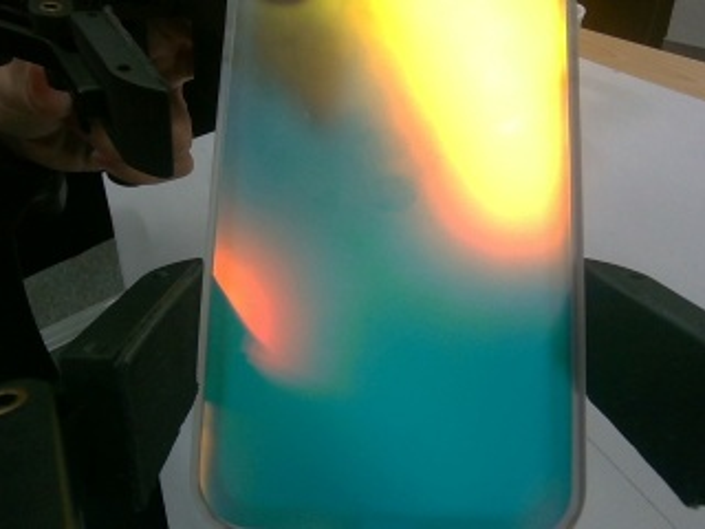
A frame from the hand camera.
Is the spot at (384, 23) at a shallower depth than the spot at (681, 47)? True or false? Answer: true
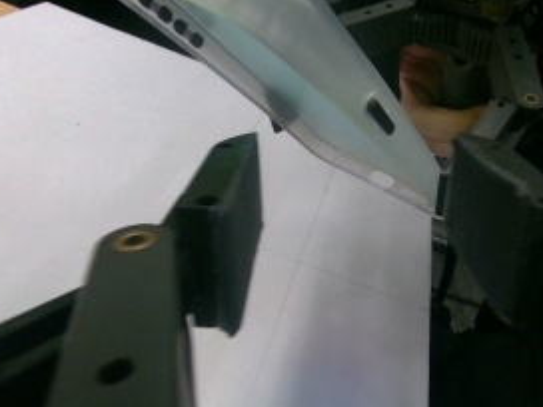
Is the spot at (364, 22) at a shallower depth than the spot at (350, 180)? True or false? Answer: true
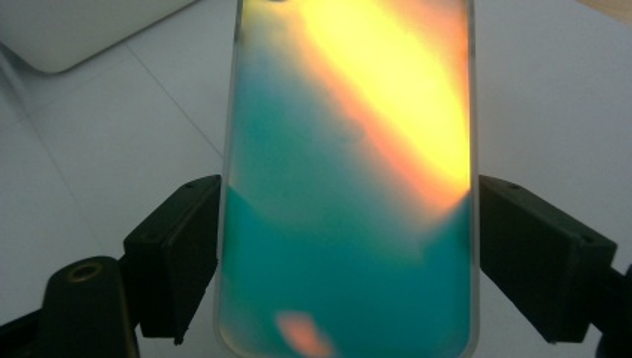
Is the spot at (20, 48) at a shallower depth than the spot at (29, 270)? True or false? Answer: false
